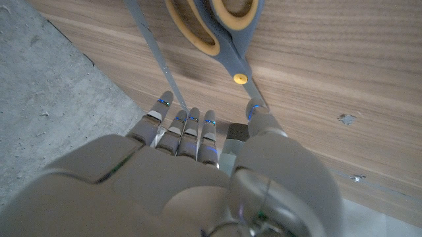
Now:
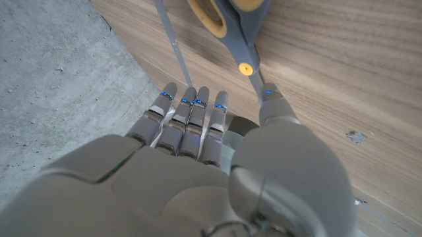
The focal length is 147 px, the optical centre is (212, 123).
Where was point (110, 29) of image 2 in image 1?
[93, 65]
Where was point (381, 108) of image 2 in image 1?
[363, 90]
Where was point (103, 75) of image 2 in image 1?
[90, 111]
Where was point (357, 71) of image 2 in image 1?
[338, 63]
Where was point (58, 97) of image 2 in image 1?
[45, 144]
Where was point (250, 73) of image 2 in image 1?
[245, 81]
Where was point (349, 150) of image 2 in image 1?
[342, 132]
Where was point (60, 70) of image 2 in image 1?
[46, 114]
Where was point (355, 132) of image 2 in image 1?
[345, 115]
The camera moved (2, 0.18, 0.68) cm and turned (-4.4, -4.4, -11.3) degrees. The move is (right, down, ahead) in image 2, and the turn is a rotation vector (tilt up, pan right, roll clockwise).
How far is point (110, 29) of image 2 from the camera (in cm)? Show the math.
Match in image 1: (93, 65)
Lens distortion: small, but non-square pixels can throw off triangulation
Depth by eye ≈ 36.3 cm
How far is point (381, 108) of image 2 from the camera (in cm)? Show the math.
Match in image 1: (363, 90)
Lens distortion: small
With the camera's turn undone = (363, 90) rotated by (4.4, 4.4, 11.3) degrees = (396, 109)
Disparity in x = 396 - 381 = 15 px
Pixels from centre = 396 - 212 = 184 px
Depth = (focal length · move right - pixels from centre · move ahead) / disparity = (147 · 2 - 184 · 0.68) / 15 = (294 - 125.12) / 15 = 168.88 / 15 = 11.3 cm
